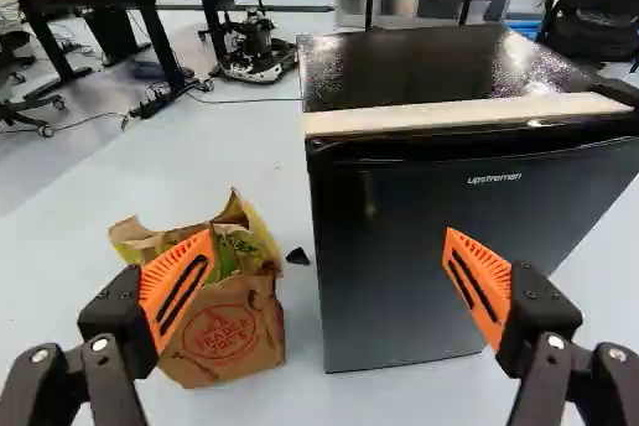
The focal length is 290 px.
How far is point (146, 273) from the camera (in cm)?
13.6
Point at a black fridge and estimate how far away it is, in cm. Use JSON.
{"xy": [394, 248], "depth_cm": 43.7}
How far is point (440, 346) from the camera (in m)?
0.745
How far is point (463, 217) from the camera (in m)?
0.404
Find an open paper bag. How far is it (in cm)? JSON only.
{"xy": [227, 332], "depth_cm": 73.1}
